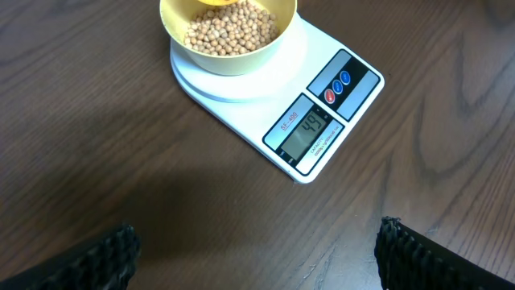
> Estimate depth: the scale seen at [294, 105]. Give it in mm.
Close to 260 mm.
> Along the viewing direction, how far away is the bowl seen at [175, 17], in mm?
Looks like 241 mm.
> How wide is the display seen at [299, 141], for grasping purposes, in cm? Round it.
Close to 2 cm.
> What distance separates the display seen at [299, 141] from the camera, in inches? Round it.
Estimated at 10 in.
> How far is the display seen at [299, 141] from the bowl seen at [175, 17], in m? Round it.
I'd say 0.16 m.
